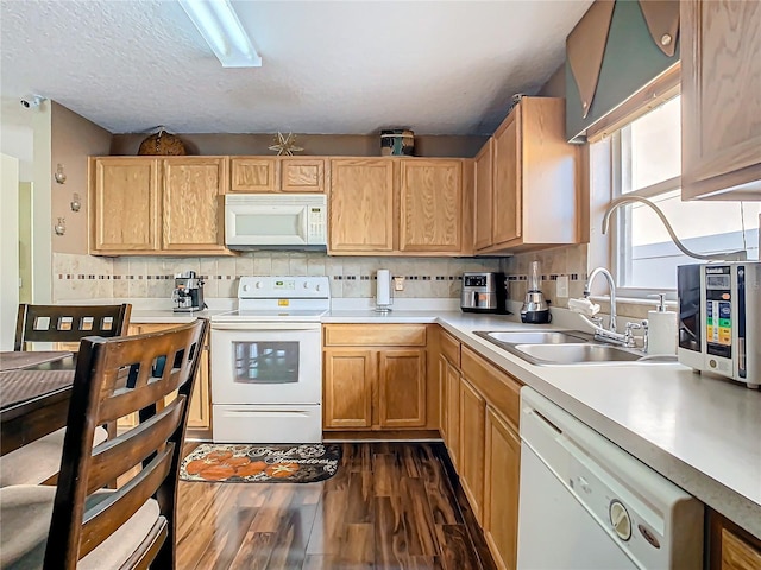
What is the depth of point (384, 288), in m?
3.205
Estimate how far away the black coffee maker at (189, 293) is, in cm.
315.0
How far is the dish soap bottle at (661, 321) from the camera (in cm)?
132.0
